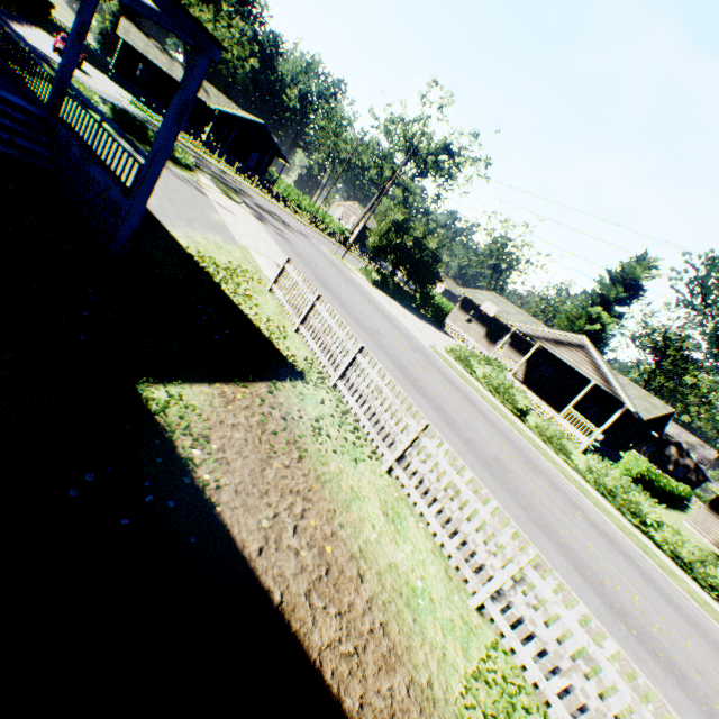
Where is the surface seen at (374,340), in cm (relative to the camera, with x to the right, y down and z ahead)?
(65, -79, 1536)

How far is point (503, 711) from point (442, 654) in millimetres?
883

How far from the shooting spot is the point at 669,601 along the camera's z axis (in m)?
10.9

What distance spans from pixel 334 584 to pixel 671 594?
541 inches

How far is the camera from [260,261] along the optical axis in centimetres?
1407

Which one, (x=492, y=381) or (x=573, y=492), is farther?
(x=492, y=381)

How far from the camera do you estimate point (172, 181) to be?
16.8 m

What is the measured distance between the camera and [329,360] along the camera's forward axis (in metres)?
9.78

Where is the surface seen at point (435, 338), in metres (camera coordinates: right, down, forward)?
(6.13, -1.68, 29.05)

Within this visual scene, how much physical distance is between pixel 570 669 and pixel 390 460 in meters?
3.66

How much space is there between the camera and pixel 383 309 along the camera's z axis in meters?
24.5

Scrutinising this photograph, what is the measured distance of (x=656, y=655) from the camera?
24.8 feet

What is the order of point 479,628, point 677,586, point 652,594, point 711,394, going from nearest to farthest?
point 479,628
point 652,594
point 677,586
point 711,394

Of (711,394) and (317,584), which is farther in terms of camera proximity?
(711,394)

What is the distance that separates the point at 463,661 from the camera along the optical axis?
14.3 ft

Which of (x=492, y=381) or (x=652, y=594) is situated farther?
(x=492, y=381)

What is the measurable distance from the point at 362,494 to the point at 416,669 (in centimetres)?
235

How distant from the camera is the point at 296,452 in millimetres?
5707

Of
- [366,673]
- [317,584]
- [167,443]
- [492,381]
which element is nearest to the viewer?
[366,673]

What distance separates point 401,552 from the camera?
529 cm

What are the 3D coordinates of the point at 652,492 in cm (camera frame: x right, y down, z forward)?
(2301, 1047, 2827)

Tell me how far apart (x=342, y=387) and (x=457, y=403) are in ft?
27.3

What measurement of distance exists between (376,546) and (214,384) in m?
3.52
